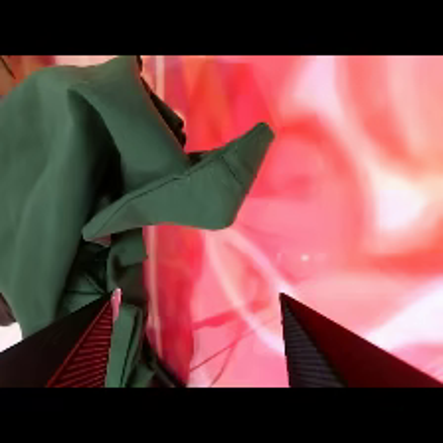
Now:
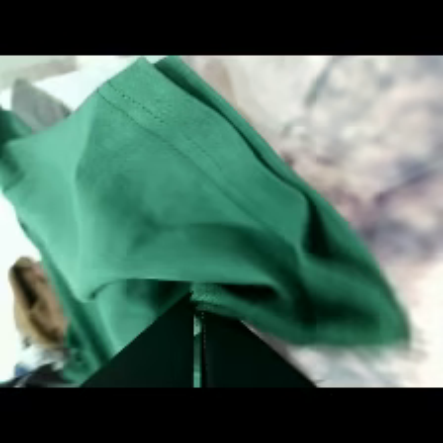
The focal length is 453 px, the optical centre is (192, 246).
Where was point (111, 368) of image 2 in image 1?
on the gripper
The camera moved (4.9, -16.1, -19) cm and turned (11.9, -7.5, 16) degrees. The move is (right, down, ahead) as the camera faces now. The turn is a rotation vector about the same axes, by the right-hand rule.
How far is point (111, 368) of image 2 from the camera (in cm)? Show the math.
In image 1: it moves with the camera, so can't triangulate
Depth ≈ 14.7 cm
